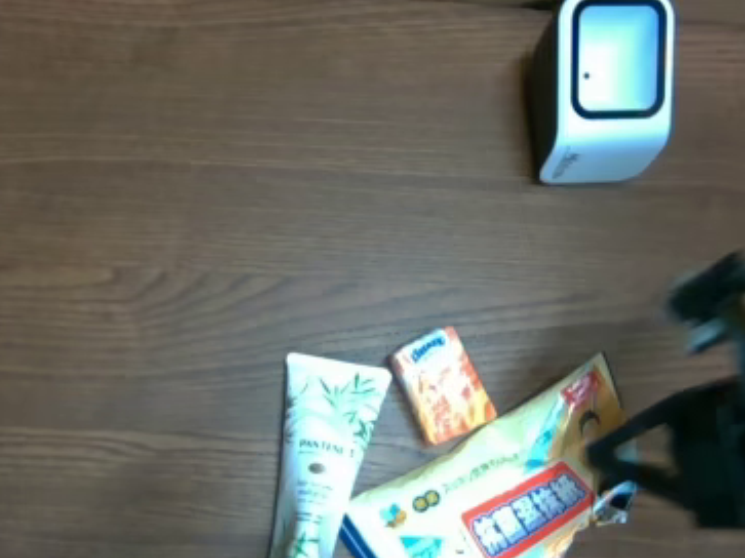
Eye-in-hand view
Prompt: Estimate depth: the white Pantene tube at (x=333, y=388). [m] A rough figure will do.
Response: Approx. 0.48 meters.

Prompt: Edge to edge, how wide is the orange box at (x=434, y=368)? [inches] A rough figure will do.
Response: Approx. 2 inches.

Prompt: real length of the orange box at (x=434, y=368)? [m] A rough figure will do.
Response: Approx. 0.08 meters.

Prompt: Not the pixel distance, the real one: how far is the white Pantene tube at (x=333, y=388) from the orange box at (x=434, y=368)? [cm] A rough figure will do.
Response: Approx. 7 centimeters.

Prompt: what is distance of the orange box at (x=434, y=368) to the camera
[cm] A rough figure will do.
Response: Approx. 48 centimeters.

